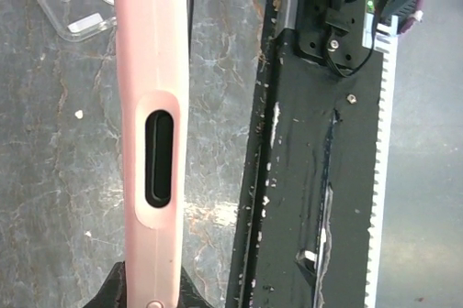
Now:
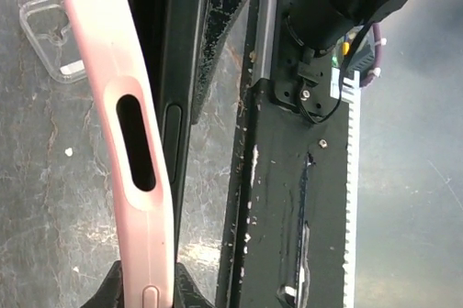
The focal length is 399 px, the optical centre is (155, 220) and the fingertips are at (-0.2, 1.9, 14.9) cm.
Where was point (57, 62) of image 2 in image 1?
[65, 20]
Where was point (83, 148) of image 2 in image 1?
[93, 109]
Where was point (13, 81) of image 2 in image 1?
[20, 41]
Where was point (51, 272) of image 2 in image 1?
[64, 237]
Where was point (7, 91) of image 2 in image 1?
[15, 52]
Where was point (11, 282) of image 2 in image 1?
[24, 247]
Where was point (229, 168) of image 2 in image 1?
[247, 127]
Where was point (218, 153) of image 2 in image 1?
[236, 112]
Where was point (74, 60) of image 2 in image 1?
[83, 16]
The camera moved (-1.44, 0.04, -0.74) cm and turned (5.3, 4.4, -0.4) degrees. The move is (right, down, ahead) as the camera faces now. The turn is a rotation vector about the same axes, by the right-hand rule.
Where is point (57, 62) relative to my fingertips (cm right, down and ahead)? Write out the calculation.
In image 1: (65, 20)
Lens distortion: small
Corrected for the turn = (65, 20) rotated by (-5.3, -4.4, 0.4) degrees = (38, 60)
Parallax in x = 38 − 57 = -19 px
Pixels from centre = 38 − 155 = -117 px
Depth = (focal length × move right − pixels from centre × move ahead) / parallax = (399 × (-1.44) − (-117) × (-0.74)) / (-19) = (-574.56 − 86.58) / (-19) = -661.14 / (-19) = 34.8 cm
Right of the camera ≈ -8.6 cm
Down from the camera ≈ -14.0 cm
Offset = (right, down, depth) − fingertips = (-8.6, -14.0, 34.8) − (-0.2, 1.9, 14.9) = (-8.4, -15.9, 19.9) cm
Between the fingers? no
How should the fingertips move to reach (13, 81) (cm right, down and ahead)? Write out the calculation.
In image 1: (20, 41)
Lens distortion: small
Corrected for the turn = (20, 41) rotated by (-5.3, -4.4, 0.4) degrees = (-8, 78)
Parallax in x = -8 − 13 = -21 px
Pixels from centre = -8 − 155 = -163 px
Depth = (focal length × move right − pixels from centre × move ahead) / parallax = (399 × (-1.44) − (-163) × (-0.74)) / (-21) = (-574.56 − 120.62) / (-21) = -695.18 / (-21) = 33.1 cm
Right of the camera ≈ -11.9 cm
Down from the camera ≈ -11.7 cm
Offset = (right, down, depth) − fingertips = (-11.9, -11.7, 33.1) − (-0.2, 1.9, 14.9) = (-11.7, -13.6, 18.2) cm
Between the fingers? no
